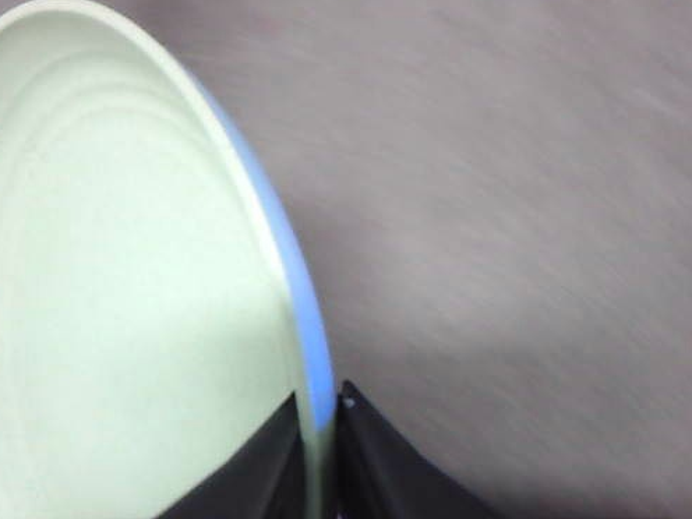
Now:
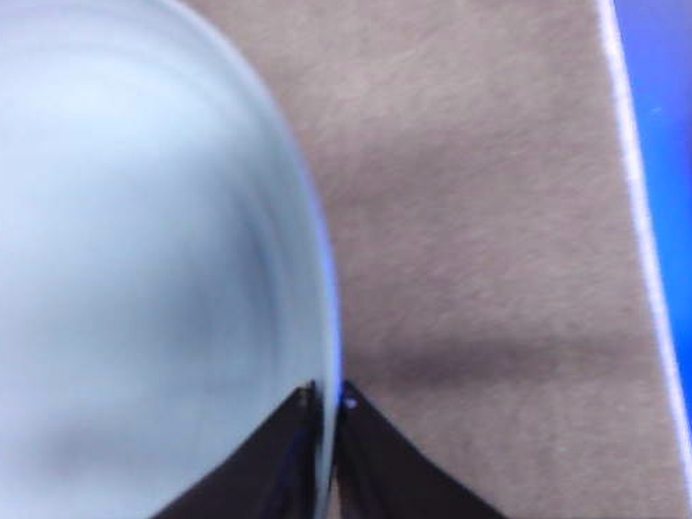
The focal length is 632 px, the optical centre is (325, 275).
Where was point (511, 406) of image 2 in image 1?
out of view
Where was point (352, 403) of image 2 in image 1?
on the gripper
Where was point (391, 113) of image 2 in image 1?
[557, 262]
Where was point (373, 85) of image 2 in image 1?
[539, 231]
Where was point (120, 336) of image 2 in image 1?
hidden
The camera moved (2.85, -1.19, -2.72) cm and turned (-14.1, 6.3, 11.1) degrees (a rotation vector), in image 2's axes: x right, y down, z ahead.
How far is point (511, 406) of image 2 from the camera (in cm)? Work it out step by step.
Same point in image 1: out of view, so can't triangulate
Depth by eye ~ 26.7 cm
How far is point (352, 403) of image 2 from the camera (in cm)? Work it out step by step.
Same point in image 1: it moves with the camera, so can't triangulate
Depth by eye ~ 11.8 cm
